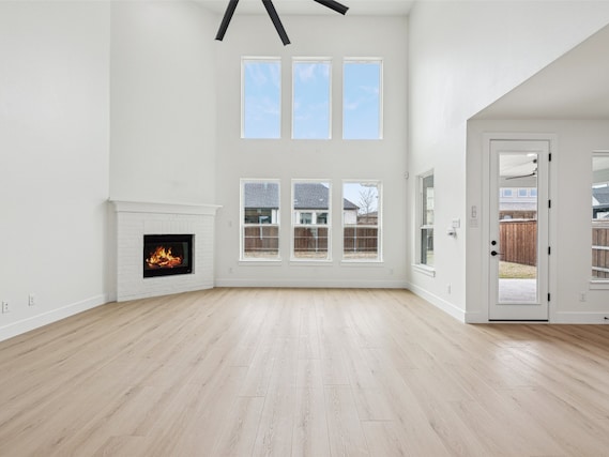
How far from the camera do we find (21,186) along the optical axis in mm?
3817

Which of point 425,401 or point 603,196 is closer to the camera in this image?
point 425,401

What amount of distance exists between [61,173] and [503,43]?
17.9 ft

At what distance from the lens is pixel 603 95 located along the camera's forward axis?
3467 millimetres

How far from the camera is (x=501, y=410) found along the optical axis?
2247 millimetres

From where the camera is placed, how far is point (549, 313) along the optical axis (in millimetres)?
4345

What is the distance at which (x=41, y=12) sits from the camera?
4077 millimetres

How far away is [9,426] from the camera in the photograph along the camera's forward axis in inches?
81.2

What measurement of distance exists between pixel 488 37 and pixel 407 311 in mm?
3612

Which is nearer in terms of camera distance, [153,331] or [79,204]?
[153,331]

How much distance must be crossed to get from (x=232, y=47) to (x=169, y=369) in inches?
256

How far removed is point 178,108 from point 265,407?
232 inches

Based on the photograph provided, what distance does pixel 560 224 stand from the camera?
171 inches

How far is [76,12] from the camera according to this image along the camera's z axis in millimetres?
4702

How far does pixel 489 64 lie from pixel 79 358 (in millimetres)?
5140

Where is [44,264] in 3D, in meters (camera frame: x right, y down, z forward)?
(-3.20, 0.45, 4.19)

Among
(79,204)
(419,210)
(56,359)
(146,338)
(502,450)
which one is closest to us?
(502,450)

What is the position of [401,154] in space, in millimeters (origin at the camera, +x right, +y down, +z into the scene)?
(2028, -1536, 7030)

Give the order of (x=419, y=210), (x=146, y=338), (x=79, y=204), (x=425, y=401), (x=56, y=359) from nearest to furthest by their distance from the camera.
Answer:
(x=425, y=401)
(x=56, y=359)
(x=146, y=338)
(x=79, y=204)
(x=419, y=210)

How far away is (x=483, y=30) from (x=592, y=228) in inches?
112

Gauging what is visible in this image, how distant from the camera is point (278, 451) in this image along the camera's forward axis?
183 cm

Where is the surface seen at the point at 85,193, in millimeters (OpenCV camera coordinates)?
(-3194, -515, 4964)

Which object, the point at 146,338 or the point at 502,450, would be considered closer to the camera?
the point at 502,450
